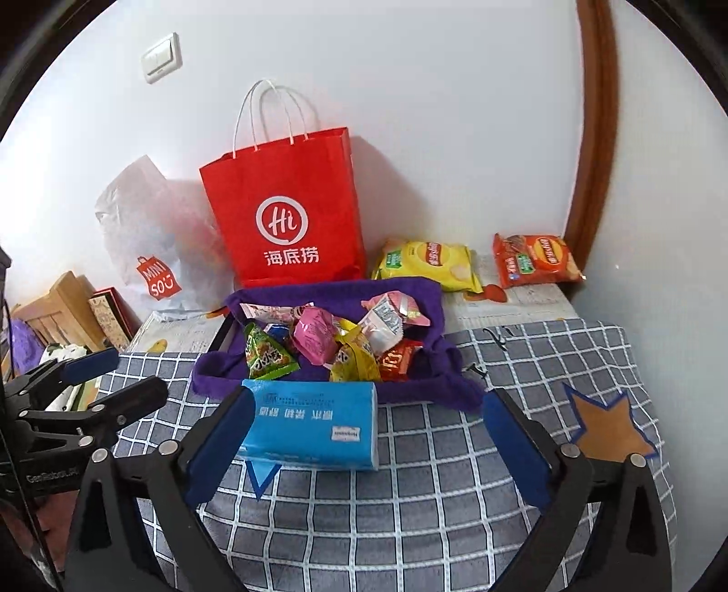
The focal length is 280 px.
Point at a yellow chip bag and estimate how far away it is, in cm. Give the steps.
Location: (446, 264)
Edges: (380, 261), (472, 269)
Span in pixels = √((472 − 380)² + (269 − 261)²) = 92 px
Physical span ≈ 16.6 cm
Distance = focal length × physical span ÷ span in pixels = 280 × 16.6 ÷ 92 = 50.5 cm
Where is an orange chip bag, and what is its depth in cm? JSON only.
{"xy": [524, 257], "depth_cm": 47.2}
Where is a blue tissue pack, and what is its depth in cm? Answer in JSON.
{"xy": [304, 424], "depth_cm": 24.9}
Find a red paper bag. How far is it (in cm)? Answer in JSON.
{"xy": [284, 204], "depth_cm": 38.4}
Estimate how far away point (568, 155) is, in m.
0.393
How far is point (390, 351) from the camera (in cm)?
34.9
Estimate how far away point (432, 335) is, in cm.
35.0
